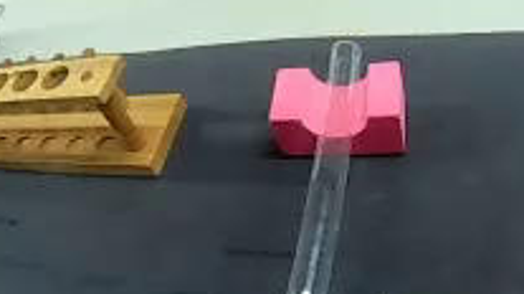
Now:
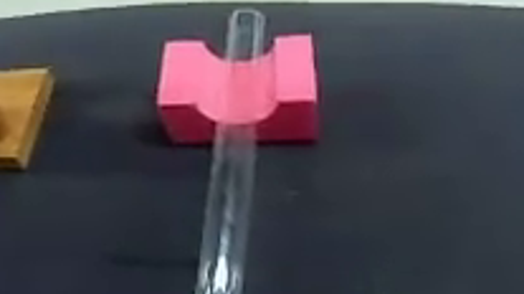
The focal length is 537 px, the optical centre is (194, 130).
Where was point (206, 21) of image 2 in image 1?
[315, 53]
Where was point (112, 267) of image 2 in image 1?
[225, 257]
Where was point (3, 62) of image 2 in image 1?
[141, 88]
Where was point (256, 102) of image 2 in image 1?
[353, 119]
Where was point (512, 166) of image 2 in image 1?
out of view
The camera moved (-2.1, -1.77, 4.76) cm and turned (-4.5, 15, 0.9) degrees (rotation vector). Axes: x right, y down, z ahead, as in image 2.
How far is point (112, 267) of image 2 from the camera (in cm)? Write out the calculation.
In image 1: (225, 257)
Lens distortion: small
Without the rotation = (225, 257) rotated by (4.5, -15, -0.9) degrees = (85, 216)
Parallax in y = 216 − 267 = -51 px
Pixels from centre = 216 − 130 = 86 px
Depth = (focal length × move down − pixels from centre × move ahead) / parallax = (537 × (-1.77) − 86 × 4.76) / (-51) = (-950.49 − 409.36) / (-51) = -1359.85 / (-51) = 26.7 cm
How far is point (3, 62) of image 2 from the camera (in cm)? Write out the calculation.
In image 1: (141, 88)
Lens distortion: too large to triangulate
Depth ≈ 36.2 cm
